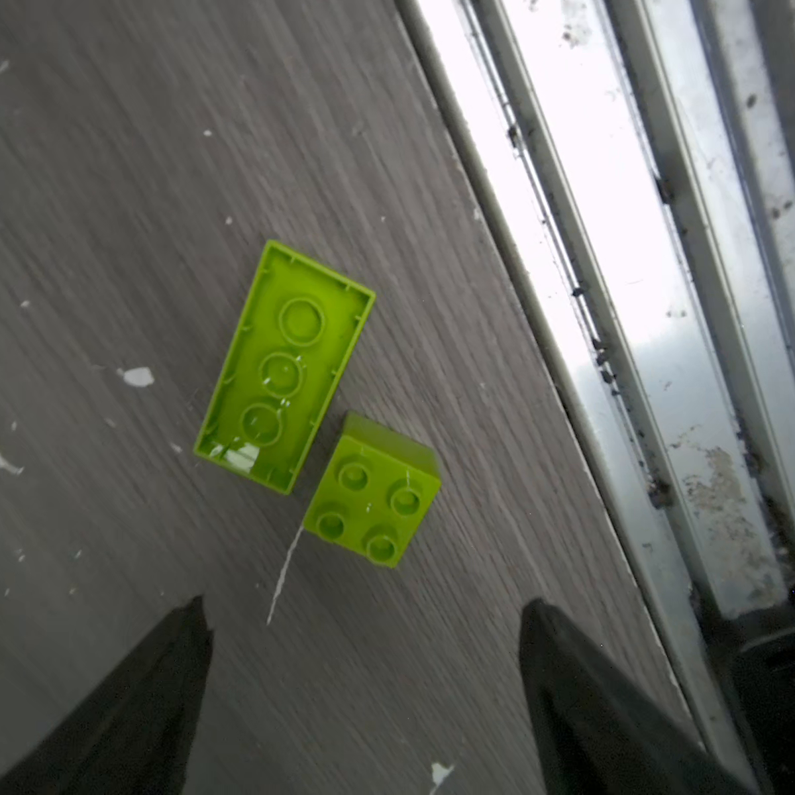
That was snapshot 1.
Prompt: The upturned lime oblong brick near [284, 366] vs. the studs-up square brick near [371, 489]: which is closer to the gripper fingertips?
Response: the studs-up square brick

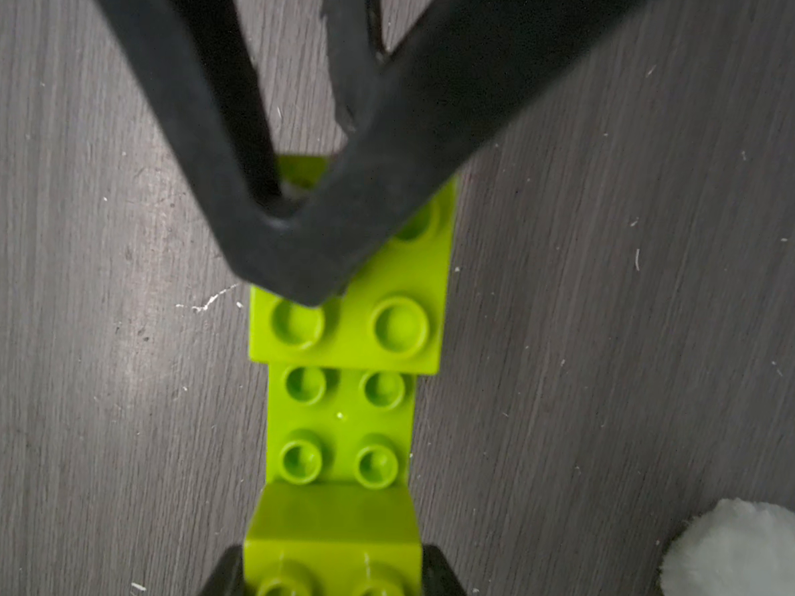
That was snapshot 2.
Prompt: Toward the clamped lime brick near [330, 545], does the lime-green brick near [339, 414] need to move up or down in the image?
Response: down

